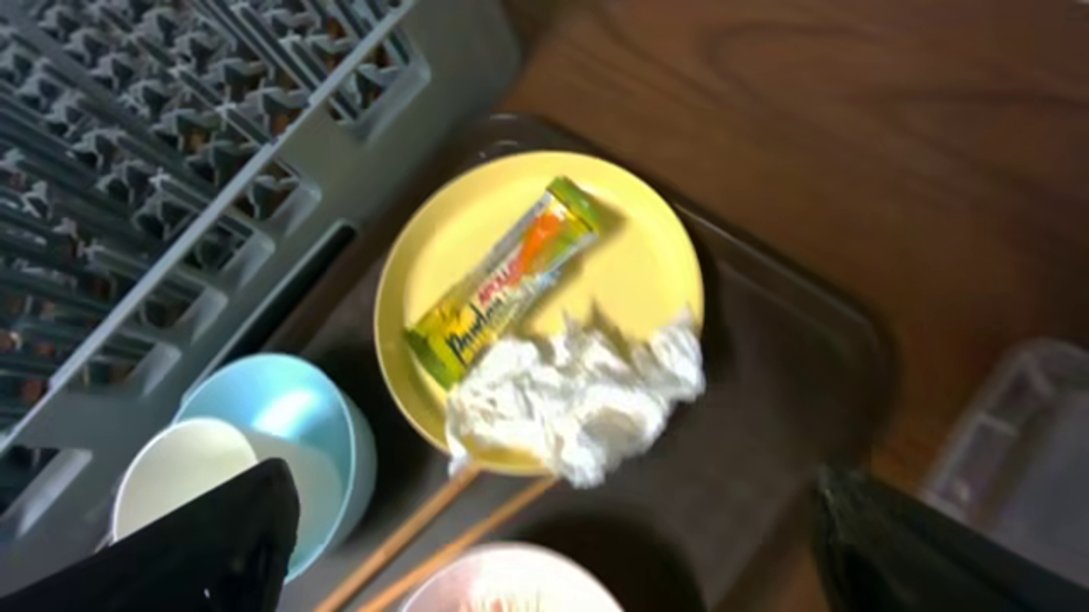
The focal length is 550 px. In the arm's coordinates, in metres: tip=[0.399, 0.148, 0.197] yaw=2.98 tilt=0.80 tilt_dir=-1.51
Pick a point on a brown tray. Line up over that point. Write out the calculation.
Brown tray: at (667, 529)
Going straight down, the gripper lands at: (628, 505)
Gap right in the picture ≈ 0.019 m
Gap up in the picture ≈ -0.011 m
Picture right, in the arm's axes = (cos(yaw), sin(yaw)) = (cos(2.98), sin(2.98)) = (-0.987, 0.161)
Picture up, in the arm's axes = (-sin(yaw), cos(yaw)) = (-0.161, -0.987)
Move = gap right · picture right + gap up · picture up = 0.019 · (-0.987, 0.161) + (-0.011) · (-0.161, -0.987) = (-0.017, 0.014) m
New position = tip + move = (0.399, 0.148) + (-0.017, 0.014) = (0.382, 0.162) m
Distance to move = √((-0.017)² + 0.014²) = 0.022 m
Lined up before the move (within 0.02 m)? 0.022 ≥ 0.02, so no
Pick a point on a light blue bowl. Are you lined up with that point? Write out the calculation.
Light blue bowl: at (269, 393)
Going straight down, the gripper lands at: (628, 505)
Gap right in the picture ≈ -0.202 m
Gap up in the picture ≈ 0.060 m
Picture right, in the arm's axes = (cos(yaw), sin(yaw)) = (cos(2.98), sin(2.98)) = (-0.987, 0.161)
Picture up, in the arm's axes = (-sin(yaw), cos(yaw)) = (-0.161, -0.987)
Move = gap right · picture right + gap up · picture up = -0.202 · (-0.987, 0.161) + 0.060 · (-0.161, -0.987) = (0.190, -0.092) m
New position = tip + move = (0.399, 0.148) + (0.190, -0.092) = (0.589, 0.056) m
Distance to move = √(0.190² + (-0.092)²) = 0.211 m
Lined up (within 0.02 m)? 0.211 ≥ 0.02, so no
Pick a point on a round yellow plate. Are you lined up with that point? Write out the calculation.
Round yellow plate: at (633, 277)
Going straight down, the gripper lands at: (628, 505)
Gap right in the picture ≈ 0.010 m
Gap up in the picture ≈ 0.119 m
Picture right, in the arm's axes = (cos(yaw), sin(yaw)) = (cos(2.98), sin(2.98)) = (-0.987, 0.161)
Picture up, in the arm's axes = (-sin(yaw), cos(yaw)) = (-0.161, -0.987)
Move = gap right · picture right + gap up · picture up = 0.010 · (-0.987, 0.161) + 0.119 · (-0.161, -0.987) = (-0.029, -0.116) m
New position = tip + move = (0.399, 0.148) + (-0.029, -0.116) = (0.370, 0.032) m
Distance to move = √((-0.029)² + (-0.116)²) = 0.120 m
Lined up (within 0.02 m)? 0.120 ≥ 0.02, so no
